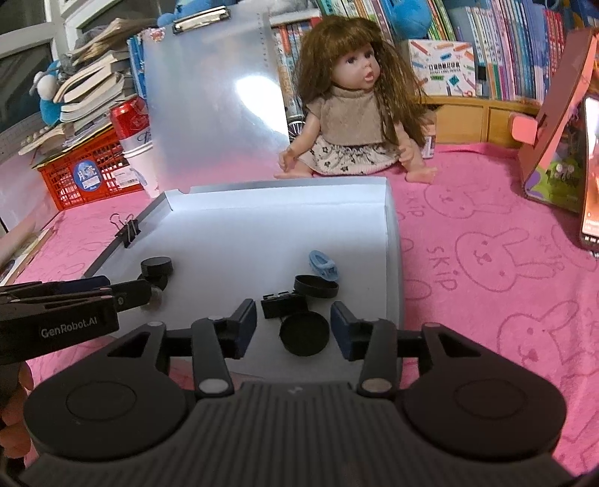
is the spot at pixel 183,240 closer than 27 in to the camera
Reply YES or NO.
YES
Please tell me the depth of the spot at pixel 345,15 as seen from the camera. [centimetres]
35.7 cm
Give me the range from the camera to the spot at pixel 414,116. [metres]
0.333 m
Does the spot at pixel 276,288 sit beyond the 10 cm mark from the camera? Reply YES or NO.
YES
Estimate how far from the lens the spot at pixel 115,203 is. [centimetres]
47.7 cm
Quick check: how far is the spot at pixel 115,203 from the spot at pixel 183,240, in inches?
11.7 in
